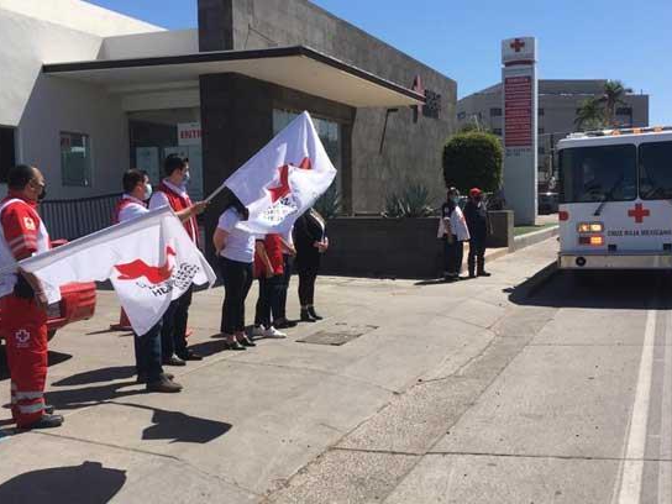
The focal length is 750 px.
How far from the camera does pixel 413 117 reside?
2801 centimetres

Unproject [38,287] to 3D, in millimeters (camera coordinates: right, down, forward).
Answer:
(-1923, 228, 4835)

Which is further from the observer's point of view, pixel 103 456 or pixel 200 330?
pixel 200 330

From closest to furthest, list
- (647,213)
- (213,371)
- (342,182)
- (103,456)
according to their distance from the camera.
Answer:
(103,456), (213,371), (647,213), (342,182)

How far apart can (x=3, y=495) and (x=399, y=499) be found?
2.24 metres

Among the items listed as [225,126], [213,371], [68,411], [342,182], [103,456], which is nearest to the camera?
[103,456]

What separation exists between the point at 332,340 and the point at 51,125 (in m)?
9.58

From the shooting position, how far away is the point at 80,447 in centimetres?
485

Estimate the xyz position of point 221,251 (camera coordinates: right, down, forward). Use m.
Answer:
(-1.14, -0.01, 7.45)

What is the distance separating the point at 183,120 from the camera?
55.4 feet

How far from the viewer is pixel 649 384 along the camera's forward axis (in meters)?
6.84

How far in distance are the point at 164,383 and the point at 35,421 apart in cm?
123

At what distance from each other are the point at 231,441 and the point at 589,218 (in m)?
8.57

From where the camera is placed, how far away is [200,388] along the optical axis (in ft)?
21.0

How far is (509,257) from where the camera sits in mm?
18828

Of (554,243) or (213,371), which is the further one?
(554,243)

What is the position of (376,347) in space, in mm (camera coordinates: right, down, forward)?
(445, 1064, 8361)

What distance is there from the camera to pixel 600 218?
12.0 m

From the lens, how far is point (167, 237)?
542 cm

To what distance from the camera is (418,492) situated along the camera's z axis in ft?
15.0

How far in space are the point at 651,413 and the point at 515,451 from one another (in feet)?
4.84

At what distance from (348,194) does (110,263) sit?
16986mm

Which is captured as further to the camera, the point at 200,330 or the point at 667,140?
the point at 667,140
